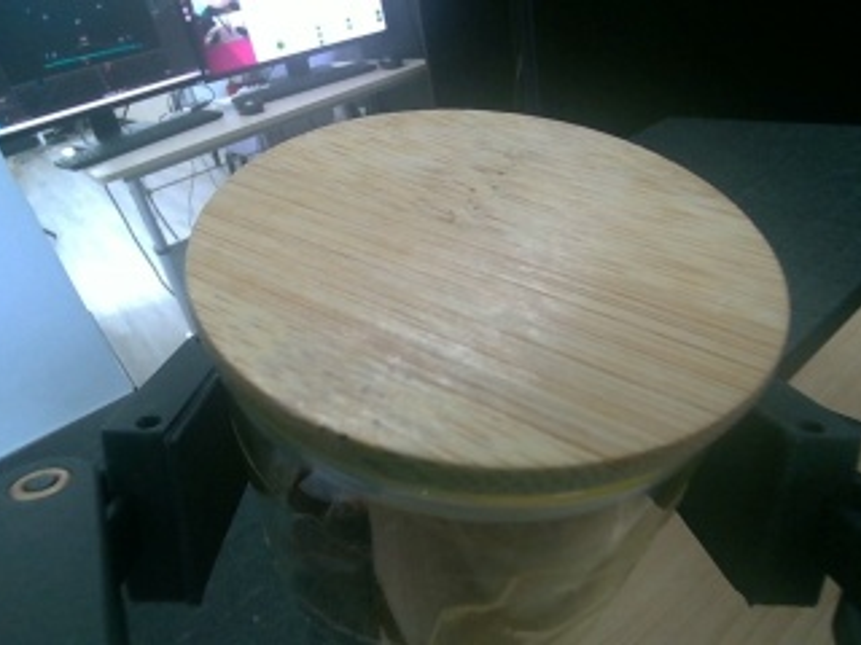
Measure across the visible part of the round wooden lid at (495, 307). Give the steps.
Real size ≈ 6.5 cm
Edges: (195, 307), (787, 307)
Size in pixels = 787 − 195 = 592 px
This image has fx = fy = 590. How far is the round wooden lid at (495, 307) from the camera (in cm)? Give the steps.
Depth = focal length × real size / size in pixels = 590 × 6.5 / 592 = 6.5 cm
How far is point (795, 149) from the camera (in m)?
0.35
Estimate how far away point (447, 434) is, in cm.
5.2
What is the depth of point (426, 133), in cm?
9.5
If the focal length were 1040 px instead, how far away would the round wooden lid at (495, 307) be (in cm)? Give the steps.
Depth = focal length × real size / size in pixels = 1040 × 6.5 / 592 = 11.4 cm
